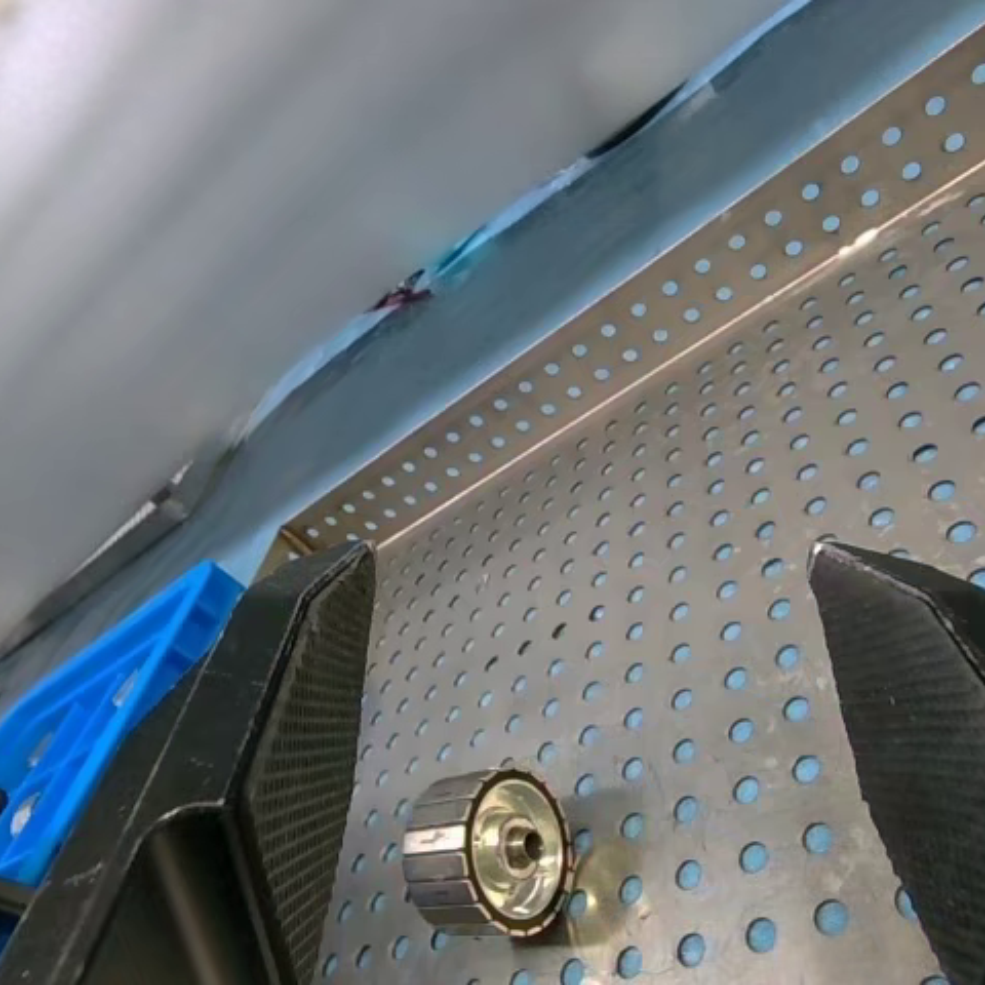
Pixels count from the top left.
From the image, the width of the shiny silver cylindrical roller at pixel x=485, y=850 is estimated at 40 mm.
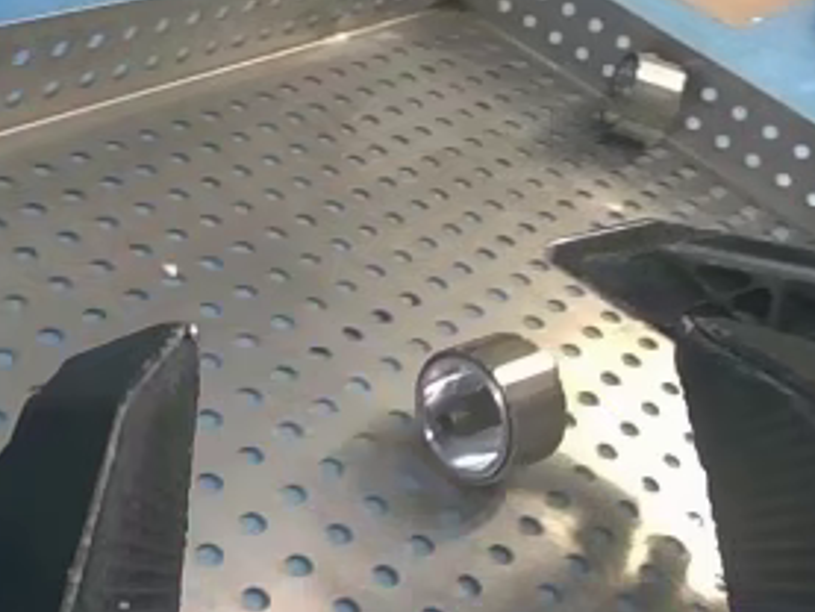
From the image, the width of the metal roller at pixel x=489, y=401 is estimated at 37 mm.
